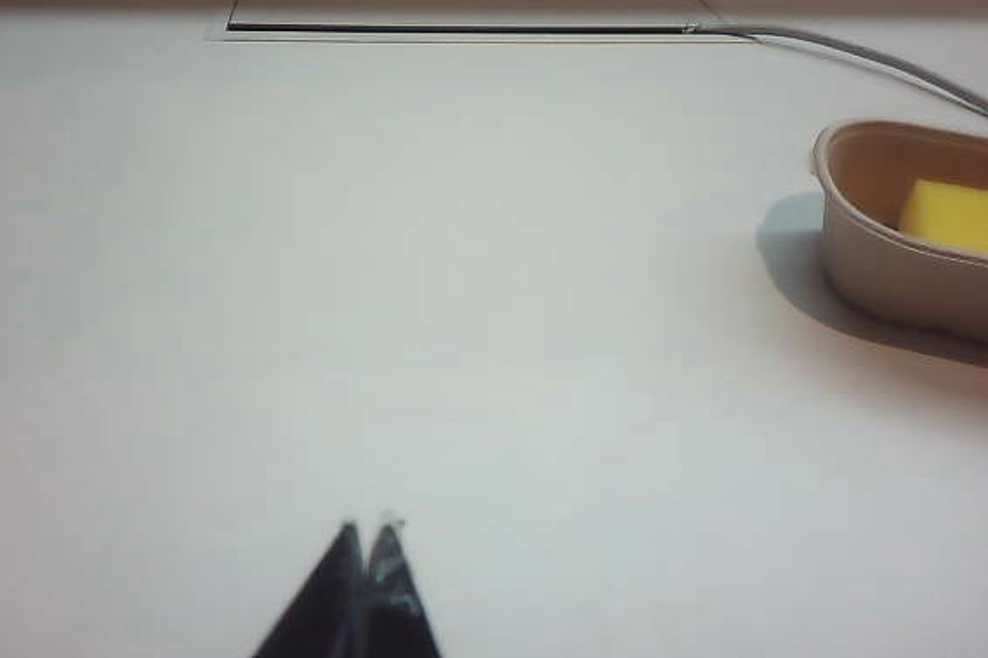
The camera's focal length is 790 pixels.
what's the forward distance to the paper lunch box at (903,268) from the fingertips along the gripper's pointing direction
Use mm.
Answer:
195mm
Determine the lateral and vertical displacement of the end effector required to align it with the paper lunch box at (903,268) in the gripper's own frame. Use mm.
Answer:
right: 180mm, then down: 74mm
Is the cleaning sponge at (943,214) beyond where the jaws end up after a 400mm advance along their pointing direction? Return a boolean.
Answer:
false
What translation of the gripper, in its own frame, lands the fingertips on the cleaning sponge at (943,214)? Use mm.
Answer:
right: 213mm, then down: 70mm, then forward: 232mm
